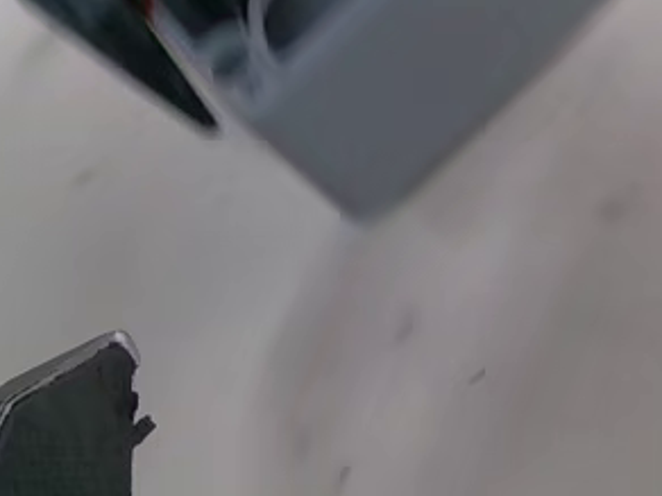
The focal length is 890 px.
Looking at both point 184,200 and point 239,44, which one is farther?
point 184,200

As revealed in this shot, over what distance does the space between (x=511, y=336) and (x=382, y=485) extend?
34 mm

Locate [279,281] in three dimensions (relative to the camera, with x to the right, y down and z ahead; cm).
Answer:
(-1.0, 0.7, 17.7)

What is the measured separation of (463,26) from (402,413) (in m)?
0.07

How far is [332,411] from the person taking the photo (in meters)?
0.16

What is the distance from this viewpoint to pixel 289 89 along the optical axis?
128 millimetres

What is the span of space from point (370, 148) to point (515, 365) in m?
0.04

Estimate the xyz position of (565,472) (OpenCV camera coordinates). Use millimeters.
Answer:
(38, 36, 142)

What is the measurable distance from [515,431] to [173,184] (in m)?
0.09

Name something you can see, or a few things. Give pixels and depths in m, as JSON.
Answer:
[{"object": "box", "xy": [406, 1], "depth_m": 0.130}]

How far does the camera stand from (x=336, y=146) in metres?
0.15

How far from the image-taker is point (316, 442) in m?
0.16

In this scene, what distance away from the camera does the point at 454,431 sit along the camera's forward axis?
152 mm

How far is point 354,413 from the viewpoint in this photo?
160 millimetres

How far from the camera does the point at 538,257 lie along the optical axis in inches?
6.33

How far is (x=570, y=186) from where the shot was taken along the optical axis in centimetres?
16.4

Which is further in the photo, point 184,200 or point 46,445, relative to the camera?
point 184,200
